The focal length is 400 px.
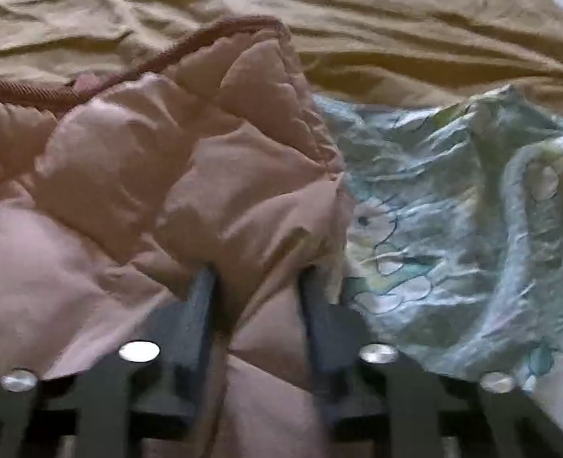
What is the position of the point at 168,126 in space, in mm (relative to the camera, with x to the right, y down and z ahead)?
(-45, -41, 152)

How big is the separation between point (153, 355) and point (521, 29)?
0.521 meters

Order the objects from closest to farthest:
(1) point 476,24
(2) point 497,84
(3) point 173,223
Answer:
1. (3) point 173,223
2. (2) point 497,84
3. (1) point 476,24

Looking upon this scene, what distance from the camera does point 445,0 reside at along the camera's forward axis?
43.2 cm

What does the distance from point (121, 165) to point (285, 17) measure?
0.332 meters

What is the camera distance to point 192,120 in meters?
0.155

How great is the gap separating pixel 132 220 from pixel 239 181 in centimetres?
4.6

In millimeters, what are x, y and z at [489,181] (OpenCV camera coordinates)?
(133, -27, 230)

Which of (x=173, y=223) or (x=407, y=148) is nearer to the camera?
(x=173, y=223)

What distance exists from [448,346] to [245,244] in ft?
0.415

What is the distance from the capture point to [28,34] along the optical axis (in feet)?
1.492

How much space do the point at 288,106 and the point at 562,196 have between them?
208mm

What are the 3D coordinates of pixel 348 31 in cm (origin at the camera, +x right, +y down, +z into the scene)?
(7.2, -20.0, 36.9)

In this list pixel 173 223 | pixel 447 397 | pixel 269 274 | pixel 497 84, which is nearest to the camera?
pixel 447 397

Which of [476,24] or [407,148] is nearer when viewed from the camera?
[407,148]

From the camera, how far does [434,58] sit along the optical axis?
334mm

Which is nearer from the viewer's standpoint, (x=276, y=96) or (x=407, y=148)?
(x=276, y=96)

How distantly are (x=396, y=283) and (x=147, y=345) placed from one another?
16.1cm

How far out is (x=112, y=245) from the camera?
146mm

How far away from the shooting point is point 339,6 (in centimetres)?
41.8

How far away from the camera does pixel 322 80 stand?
0.315m

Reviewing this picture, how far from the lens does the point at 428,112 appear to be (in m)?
0.270

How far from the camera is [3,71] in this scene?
0.393 m
